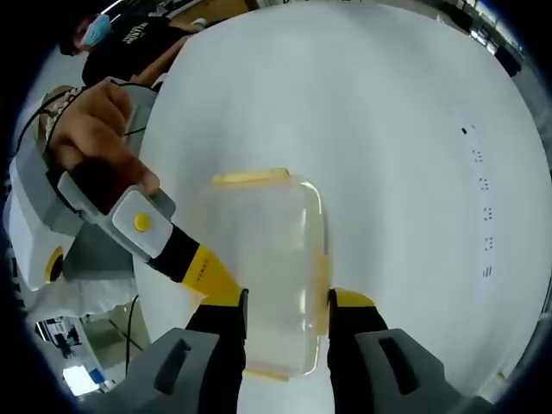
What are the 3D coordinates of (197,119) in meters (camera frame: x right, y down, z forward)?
(-0.141, -0.148, 0.248)

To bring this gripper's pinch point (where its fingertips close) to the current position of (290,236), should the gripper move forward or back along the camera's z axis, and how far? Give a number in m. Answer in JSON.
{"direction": "forward", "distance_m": 0.067}

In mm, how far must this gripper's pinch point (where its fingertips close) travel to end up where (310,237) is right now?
70

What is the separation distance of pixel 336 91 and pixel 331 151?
9.3cm

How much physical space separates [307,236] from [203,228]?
13.2 centimetres

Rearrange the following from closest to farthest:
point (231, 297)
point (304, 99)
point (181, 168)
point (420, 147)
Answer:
point (231, 297), point (420, 147), point (304, 99), point (181, 168)

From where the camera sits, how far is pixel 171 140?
25.8 centimetres

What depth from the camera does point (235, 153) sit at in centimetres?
22.1

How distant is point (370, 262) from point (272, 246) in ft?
0.356

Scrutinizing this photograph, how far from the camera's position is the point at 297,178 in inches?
7.85

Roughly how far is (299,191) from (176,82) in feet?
1.273

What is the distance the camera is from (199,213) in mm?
225

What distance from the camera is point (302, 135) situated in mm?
203

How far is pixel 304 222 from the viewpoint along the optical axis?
193 millimetres

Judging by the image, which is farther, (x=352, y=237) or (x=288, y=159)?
(x=288, y=159)

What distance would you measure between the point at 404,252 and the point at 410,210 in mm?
47

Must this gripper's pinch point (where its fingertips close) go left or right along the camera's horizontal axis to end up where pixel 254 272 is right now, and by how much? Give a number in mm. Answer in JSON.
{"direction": "left", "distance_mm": 45}

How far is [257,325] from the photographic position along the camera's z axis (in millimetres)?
192

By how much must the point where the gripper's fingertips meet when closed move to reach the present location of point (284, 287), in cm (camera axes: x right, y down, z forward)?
(-1.0, 3.1, 6.3)

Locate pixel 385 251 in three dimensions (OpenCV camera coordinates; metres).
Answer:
(0.109, 0.044, 0.169)

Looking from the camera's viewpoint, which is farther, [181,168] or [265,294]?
[181,168]

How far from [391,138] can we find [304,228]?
0.491ft

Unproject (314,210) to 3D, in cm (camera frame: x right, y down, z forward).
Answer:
(3.3, 0.1, 19.2)

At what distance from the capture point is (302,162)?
0.656ft

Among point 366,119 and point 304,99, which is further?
point 304,99

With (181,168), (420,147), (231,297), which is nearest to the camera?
(231,297)

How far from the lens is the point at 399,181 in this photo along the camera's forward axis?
172 millimetres
